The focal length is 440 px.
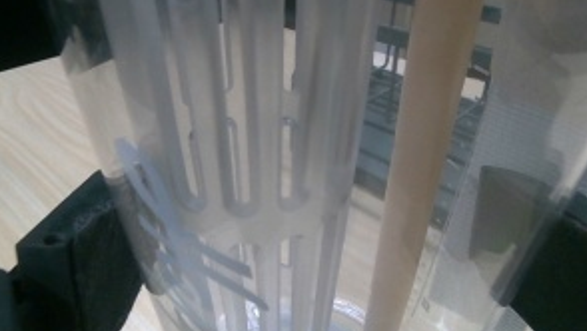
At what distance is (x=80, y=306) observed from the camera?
0.205 feet

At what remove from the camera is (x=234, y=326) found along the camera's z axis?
8.1cm

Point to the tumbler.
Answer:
(252, 160)

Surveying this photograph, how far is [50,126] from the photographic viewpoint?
0.335 metres

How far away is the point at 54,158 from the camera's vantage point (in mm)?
298

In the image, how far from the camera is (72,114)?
1.155ft

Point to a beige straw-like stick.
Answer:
(420, 134)

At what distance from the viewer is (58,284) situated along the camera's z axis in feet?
0.201

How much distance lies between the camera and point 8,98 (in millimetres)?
374

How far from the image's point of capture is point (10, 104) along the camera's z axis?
365mm
